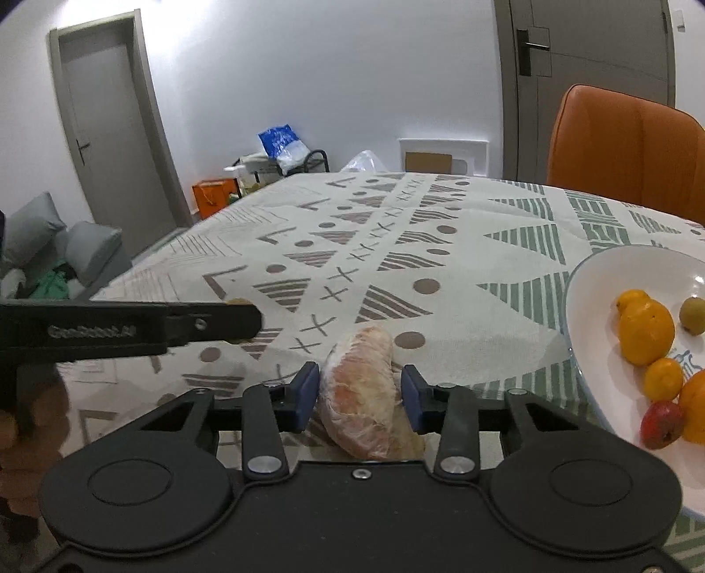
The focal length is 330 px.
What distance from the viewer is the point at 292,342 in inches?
8.26

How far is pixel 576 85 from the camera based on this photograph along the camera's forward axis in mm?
455

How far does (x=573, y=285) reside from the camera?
158 mm

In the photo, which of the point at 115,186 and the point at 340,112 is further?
the point at 115,186

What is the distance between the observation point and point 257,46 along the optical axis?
1.51 meters

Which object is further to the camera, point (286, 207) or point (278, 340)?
point (286, 207)

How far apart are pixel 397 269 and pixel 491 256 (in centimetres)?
7.9

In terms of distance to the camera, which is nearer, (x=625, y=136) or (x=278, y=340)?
(x=278, y=340)

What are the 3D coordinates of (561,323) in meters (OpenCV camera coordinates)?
(0.128, 0.021, 0.183)

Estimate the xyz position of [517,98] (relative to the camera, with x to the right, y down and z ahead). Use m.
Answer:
(0.708, -0.877, 1.190)

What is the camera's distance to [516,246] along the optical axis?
0.846ft

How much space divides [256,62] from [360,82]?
71.9 centimetres

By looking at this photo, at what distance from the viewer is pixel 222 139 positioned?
203.5 centimetres

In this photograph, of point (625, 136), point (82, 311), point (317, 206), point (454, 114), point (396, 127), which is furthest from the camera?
point (396, 127)

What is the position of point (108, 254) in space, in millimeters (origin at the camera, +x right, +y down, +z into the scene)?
(-1157, -168, 1168)

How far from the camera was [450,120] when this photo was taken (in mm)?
1408

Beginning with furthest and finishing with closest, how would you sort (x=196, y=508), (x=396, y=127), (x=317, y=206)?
(x=396, y=127), (x=317, y=206), (x=196, y=508)

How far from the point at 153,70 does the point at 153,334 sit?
2776mm

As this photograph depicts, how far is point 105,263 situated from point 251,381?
1.52m

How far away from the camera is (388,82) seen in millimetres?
1412

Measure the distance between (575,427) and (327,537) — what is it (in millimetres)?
64

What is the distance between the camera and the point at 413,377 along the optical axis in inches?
4.54

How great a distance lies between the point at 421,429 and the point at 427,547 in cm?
5.7
